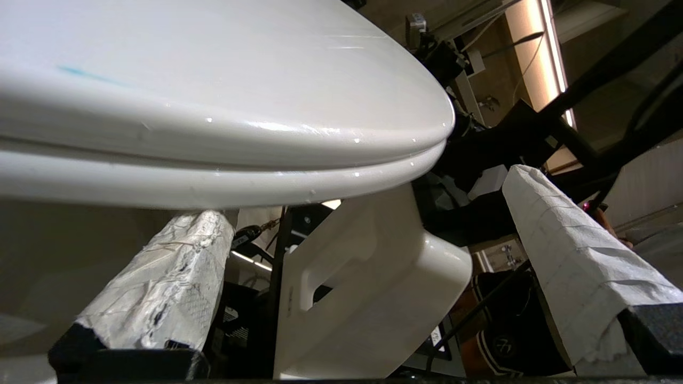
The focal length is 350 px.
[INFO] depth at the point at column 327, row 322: 326 mm.
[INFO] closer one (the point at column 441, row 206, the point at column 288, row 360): The point at column 441, row 206.
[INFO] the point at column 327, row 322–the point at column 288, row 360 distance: 72 mm.
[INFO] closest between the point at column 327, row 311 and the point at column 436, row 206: The point at column 436, row 206.
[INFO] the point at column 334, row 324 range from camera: 316 mm.
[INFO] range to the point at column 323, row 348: 323 mm.
